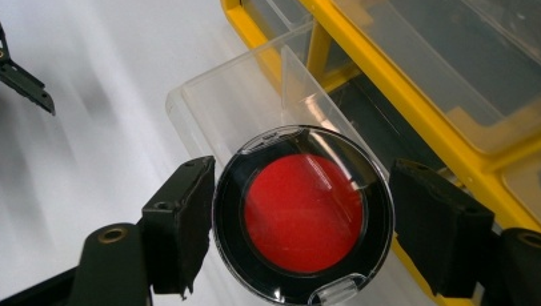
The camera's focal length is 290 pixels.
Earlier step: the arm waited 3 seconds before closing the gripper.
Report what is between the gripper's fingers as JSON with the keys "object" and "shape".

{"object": "compact-like case with a clear lid", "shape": "round"}

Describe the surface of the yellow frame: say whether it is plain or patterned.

Plain

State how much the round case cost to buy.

Can't tell from the photo.

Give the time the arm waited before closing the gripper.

3 seconds

What's the z-distance of the drawer at (237, 100) from the camera? Roughly is fine. Reply in plain English.

Somewhere near 0.26 m.

